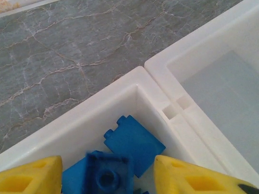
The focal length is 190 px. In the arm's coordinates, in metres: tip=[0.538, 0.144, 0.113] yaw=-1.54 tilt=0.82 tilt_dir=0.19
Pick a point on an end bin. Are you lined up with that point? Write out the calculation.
End bin: pixel (220, 82)
Going straight down, the gripper lands at: (116, 164)
Error right in the picture ≈ 0.098 m
Error up in the picture ≈ 0.075 m
Picture right, in the arm's axes = (cos(yaw), sin(yaw)) = (cos(-1.54), sin(-1.54)) = (0.031, -1.000)
Picture up, in the arm's axes = (-sin(yaw), cos(yaw)) = (1.000, 0.031)
Move = error right × picture right + error up × picture up = 0.098 × (0.031, -1.000) + 0.075 × (1.000, 0.031) = (0.078, -0.096) m
Goal = tip + move = (0.538, 0.144) + (0.078, -0.096) = (0.616, 0.048) m
Length of the move = √(0.078² + (-0.096)²) = 0.124 m
Lined up (within 0.02 m)? 0.124 ≥ 0.02, so no
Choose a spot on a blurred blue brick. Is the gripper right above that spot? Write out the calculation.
Blurred blue brick: pixel (108, 175)
Going straight down, the gripper lands at: (116, 164)
Error right in the picture ≈ -0.006 m
Error up in the picture ≈ -0.007 m
Picture right, in the arm's axes = (cos(yaw), sin(yaw)) = (cos(-1.54), sin(-1.54)) = (0.031, -1.000)
Picture up, in the arm's axes = (-sin(yaw), cos(yaw)) = (1.000, 0.031)
Move = error right × picture right + error up × picture up = -0.006 × (0.031, -1.000) + (-0.007) × (1.000, 0.031) = (-0.007, 0.006) m
Goal = tip + move = (0.538, 0.144) + (-0.007, 0.006) = (0.531, 0.150) m
Length of the move = √((-0.007)² + 0.006²) = 0.009 m
Lined up (within 0.02 m)? 0.009 < 0.02, so yes
